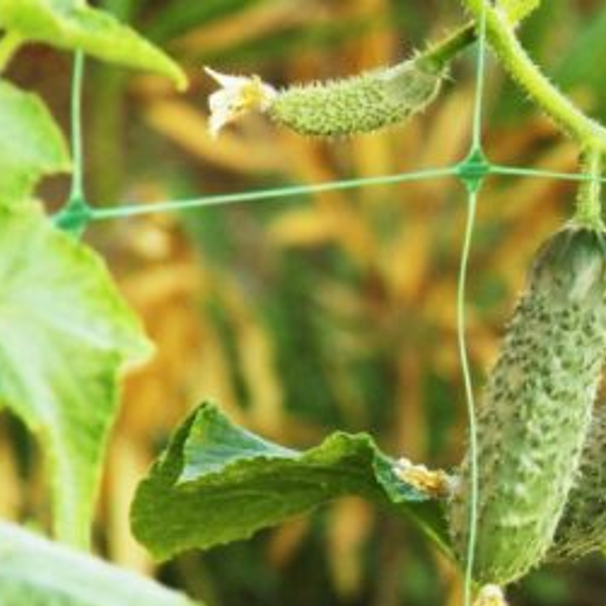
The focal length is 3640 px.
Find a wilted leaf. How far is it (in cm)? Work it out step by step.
Pixel: (259, 484)
Endpoints: (136, 491), (430, 498)
Span in pixels = sqrt((430 - 136)**2 + (498 - 491)**2) = 294 px
Real span ~ 8.4 cm
Depth = focal length * real span / span in pixels = 3640 * 8.4 / 294 = 104.0 cm
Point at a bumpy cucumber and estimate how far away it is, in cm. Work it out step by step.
Pixel: (539, 404)
Endpoints: (486, 583), (590, 228)
Span in pixels = sqrt((590 - 486)**2 + (583 - 228)**2) = 370 px
Real span ~ 9.7 cm
Depth = focal length * real span / span in pixels = 3640 * 9.7 / 370 = 95.4 cm
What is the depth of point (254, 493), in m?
1.04
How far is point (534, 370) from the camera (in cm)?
95.1
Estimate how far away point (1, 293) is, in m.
0.87
